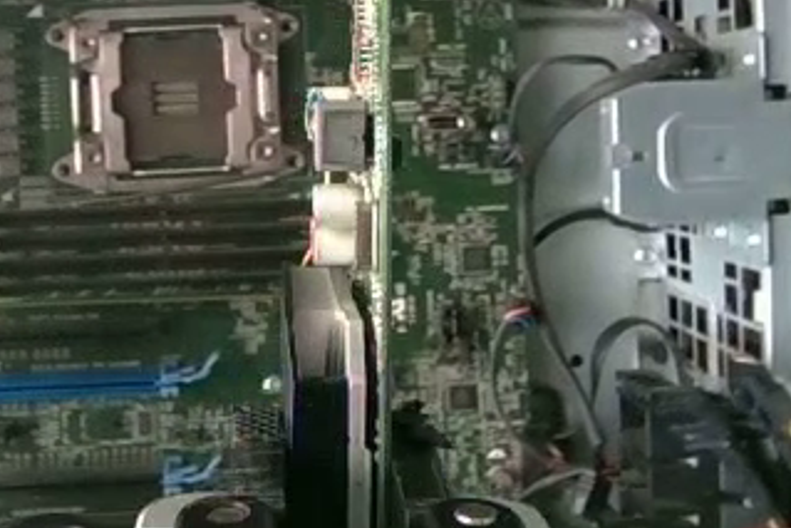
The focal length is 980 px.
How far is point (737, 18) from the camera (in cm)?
34.8
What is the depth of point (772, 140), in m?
0.33
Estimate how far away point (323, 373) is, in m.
0.13
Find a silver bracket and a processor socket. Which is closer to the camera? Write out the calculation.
Silver bracket: pixel (707, 149), depth ≈ 32.9 cm
Processor socket: pixel (174, 83), depth ≈ 40.1 cm
Depths: 32.9 < 40.1
Answer: silver bracket
